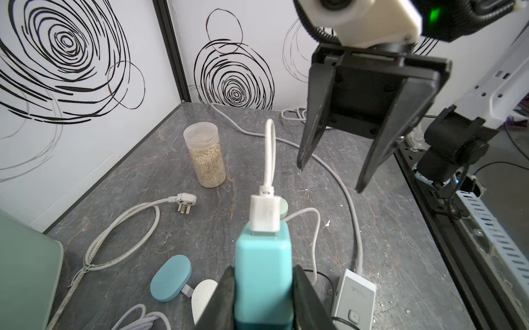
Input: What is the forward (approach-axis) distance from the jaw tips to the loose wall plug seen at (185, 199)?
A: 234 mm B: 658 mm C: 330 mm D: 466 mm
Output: A
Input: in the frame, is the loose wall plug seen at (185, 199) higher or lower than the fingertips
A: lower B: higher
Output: B
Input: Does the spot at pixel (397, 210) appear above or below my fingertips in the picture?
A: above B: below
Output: A
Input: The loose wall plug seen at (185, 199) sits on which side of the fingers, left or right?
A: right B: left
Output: B
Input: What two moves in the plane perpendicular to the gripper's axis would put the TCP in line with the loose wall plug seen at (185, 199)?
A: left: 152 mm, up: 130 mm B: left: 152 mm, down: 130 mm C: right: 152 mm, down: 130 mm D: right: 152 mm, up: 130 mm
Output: B
